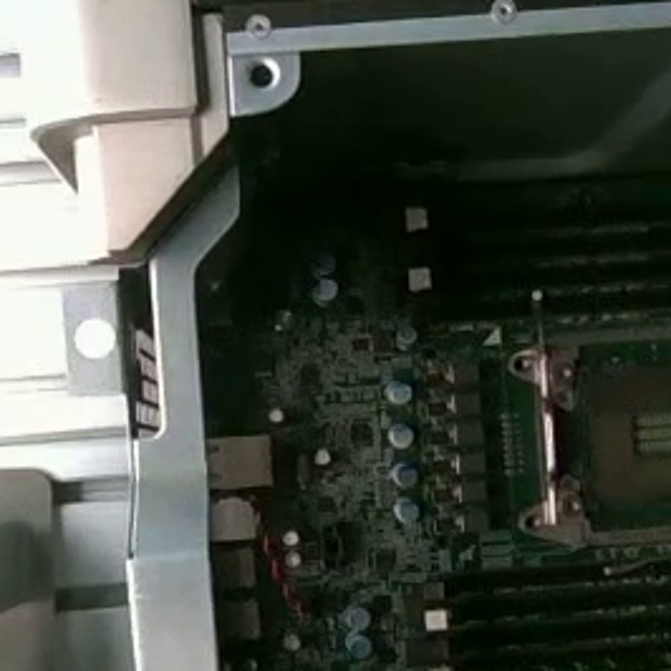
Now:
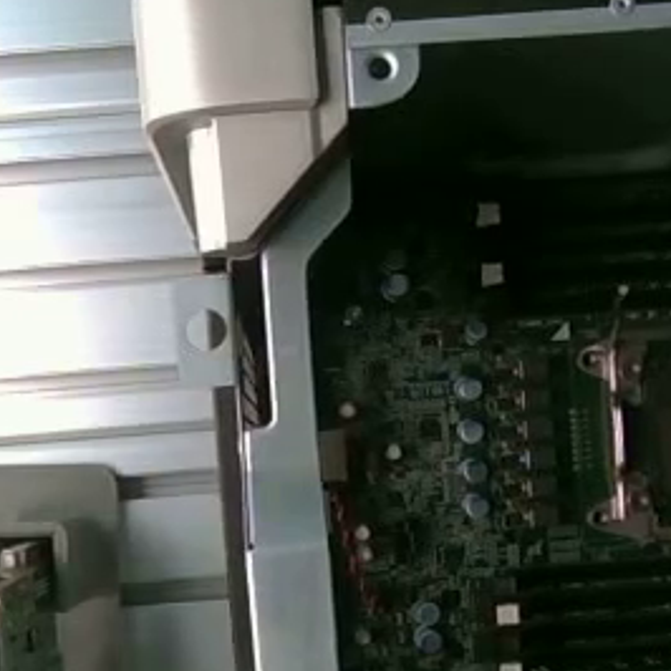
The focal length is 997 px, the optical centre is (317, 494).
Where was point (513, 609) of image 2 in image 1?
[441, 614]
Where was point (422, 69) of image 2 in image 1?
[304, 76]
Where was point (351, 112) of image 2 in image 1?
[232, 119]
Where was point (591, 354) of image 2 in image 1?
[523, 358]
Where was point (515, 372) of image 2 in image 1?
[446, 376]
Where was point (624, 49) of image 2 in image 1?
[523, 55]
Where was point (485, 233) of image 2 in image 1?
[414, 237]
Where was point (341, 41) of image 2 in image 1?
[222, 49]
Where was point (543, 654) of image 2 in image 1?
[476, 659]
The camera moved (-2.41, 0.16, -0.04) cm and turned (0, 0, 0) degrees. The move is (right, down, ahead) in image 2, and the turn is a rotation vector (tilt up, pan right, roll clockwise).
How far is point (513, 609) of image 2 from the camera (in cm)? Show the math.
In image 1: (441, 614)
Lens distortion: small
Without the rotation = (441, 614) rotated by (0, 0, 0) degrees = (441, 614)
Parallax in x = 441 − 513 = -72 px
Pixels from centre = 441 − 317 = 124 px
Depth = (focal length × move right − pixels from centre × move ahead) ÷ parallax = (997 × (-2.41) − 124 × (-0.04)) ÷ (-72) = (-2402.77 − (-4.96)) ÷ (-72) = -2397.81 ÷ (-72) = 33.3 cm
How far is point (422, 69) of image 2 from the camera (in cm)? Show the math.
In image 1: (304, 76)
Lens distortion: small
Without the rotation = (304, 76) rotated by (0, 0, 0) degrees = (304, 76)
Parallax in x = 304 − 422 = -118 px
Pixels from centre = 304 − 317 = -13 px
Depth = (focal length × move right − pixels from centre × move ahead) ÷ parallax = (997 × (-2.41) − (-13) × (-0.04)) ÷ (-118) = (-2402.77 − 0.52) ÷ (-118) = -2403.29 ÷ (-118) = 20.4 cm
